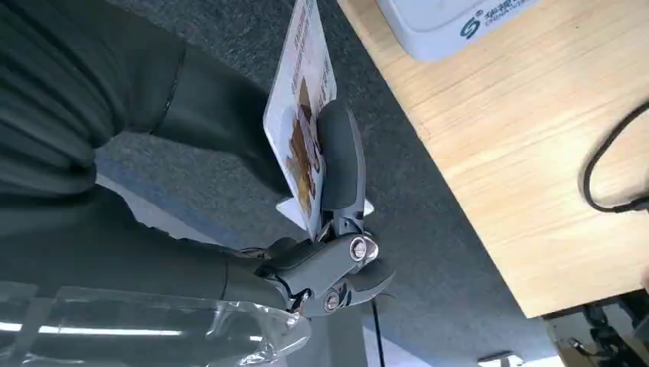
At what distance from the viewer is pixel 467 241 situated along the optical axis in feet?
5.343

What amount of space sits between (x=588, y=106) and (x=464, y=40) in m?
0.131

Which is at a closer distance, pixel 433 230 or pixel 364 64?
pixel 364 64

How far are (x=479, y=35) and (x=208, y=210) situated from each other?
1.335 metres

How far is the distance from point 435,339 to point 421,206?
1.650 meters

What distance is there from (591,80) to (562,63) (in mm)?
29

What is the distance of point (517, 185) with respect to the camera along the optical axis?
0.913 ft

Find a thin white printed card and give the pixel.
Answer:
(301,114)

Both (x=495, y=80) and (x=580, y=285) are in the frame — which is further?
(x=580, y=285)

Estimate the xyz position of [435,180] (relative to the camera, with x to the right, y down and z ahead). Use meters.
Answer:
(0.435, -0.023, 1.304)

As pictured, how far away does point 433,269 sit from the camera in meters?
1.796

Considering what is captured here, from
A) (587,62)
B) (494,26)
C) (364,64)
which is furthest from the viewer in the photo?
(364,64)

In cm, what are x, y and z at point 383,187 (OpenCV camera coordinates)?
(23.2, 0.7, 132.2)

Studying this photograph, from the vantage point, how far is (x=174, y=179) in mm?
1230

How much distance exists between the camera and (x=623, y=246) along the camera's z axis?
354 mm

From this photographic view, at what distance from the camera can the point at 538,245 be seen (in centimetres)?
34.4

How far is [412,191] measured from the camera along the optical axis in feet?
4.413

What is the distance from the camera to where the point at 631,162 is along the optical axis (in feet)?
0.881
